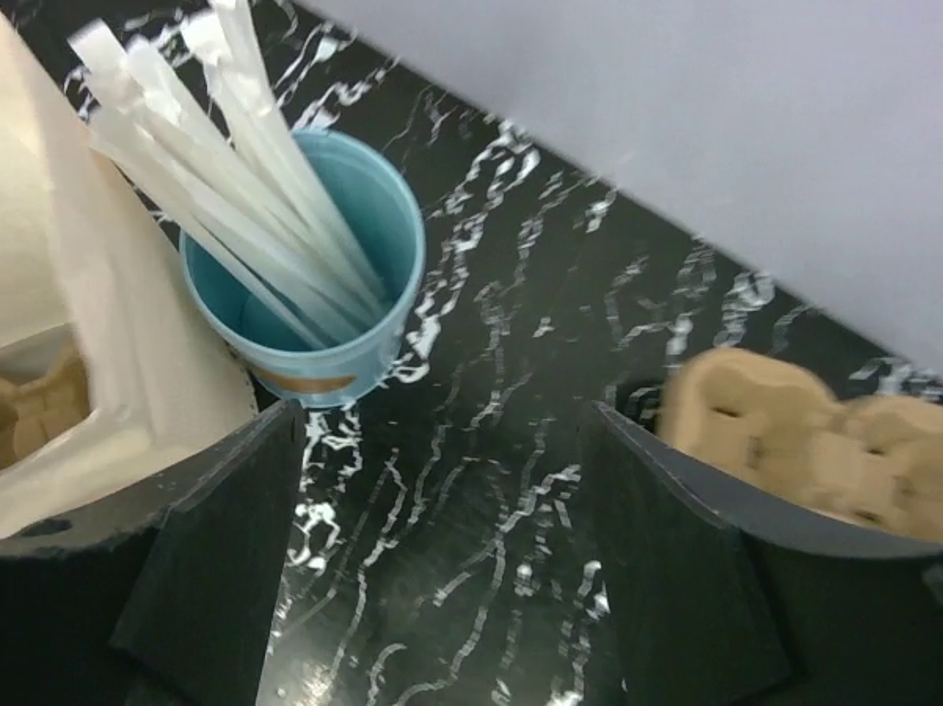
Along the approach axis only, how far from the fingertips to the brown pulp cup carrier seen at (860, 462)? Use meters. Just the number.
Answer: 0.099
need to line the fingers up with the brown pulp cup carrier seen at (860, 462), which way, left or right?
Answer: right
